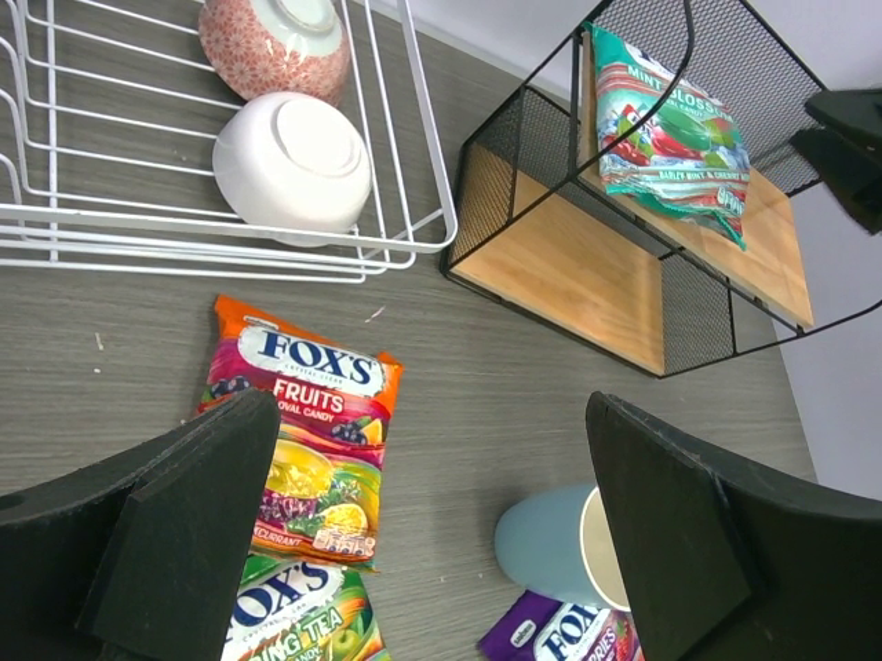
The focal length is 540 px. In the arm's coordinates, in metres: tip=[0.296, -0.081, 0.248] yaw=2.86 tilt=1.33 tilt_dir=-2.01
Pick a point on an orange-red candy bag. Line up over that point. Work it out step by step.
Orange-red candy bag: pixel (335, 393)
Where the gripper would land: (230, 492)
Offset right in the image ≈ 0.047 m
Offset up in the image ≈ 0.060 m
Image right, in the arm's axes = (cos(yaw), sin(yaw)) = (cos(2.86), sin(2.86)) = (-0.961, 0.278)
Image up, in the arm's axes = (-sin(yaw), cos(yaw)) = (-0.278, -0.961)
Move = offset right × image right + offset up × image up = 0.047 × (-0.961, 0.278) + 0.060 × (-0.278, -0.961) = (-0.062, -0.045) m
New position = tip + move = (0.296, -0.081) + (-0.062, -0.045) = (0.234, -0.126) m
Length of the move = √((-0.062)² + (-0.045)²) = 0.077 m
Lined up before the move (within 0.02 m)? 0.077 ≥ 0.02, so no
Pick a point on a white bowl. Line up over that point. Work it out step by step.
White bowl: pixel (292, 161)
Where the gripper would land: (230, 492)
Offset right in the image ≈ -0.009 m (measured parallel to the ground, though from here the point appears right of the landing spot)
Offset up in the image ≈ 0.190 m
Image right, in the arm's axes = (cos(yaw), sin(yaw)) = (cos(2.86), sin(2.86)) = (-0.961, 0.278)
Image up, in the arm's axes = (-sin(yaw), cos(yaw)) = (-0.278, -0.961)
Move = offset right × image right + offset up × image up = -0.009 × (-0.961, 0.278) + 0.190 × (-0.278, -0.961) = (-0.044, -0.185) m
New position = tip + move = (0.296, -0.081) + (-0.044, -0.185) = (0.252, -0.266) m
Length of the move = √((-0.044)² + (-0.185)²) = 0.190 m
Lined up before the move (within 0.02 m)? 0.190 ≥ 0.02, so no
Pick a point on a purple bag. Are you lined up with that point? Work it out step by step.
Purple bag: pixel (543, 630)
Where the gripper would land: (230, 492)
Offset right in the image ≈ 0.232 m
Offset up in the image ≈ -0.086 m
Image right, in the arm's axes = (cos(yaw), sin(yaw)) = (cos(2.86), sin(2.86)) = (-0.961, 0.278)
Image up, in the arm's axes = (-sin(yaw), cos(yaw)) = (-0.278, -0.961)
Move = offset right × image right + offset up × image up = 0.232 × (-0.961, 0.278) + (-0.086) × (-0.278, -0.961) = (-0.199, 0.147) m
New position = tip + move = (0.296, -0.081) + (-0.199, 0.147) = (0.097, 0.066) m
Length of the move = √((-0.199)² + 0.147²) = 0.247 m
Lined up (within 0.02 m)? 0.247 ≥ 0.02, so no
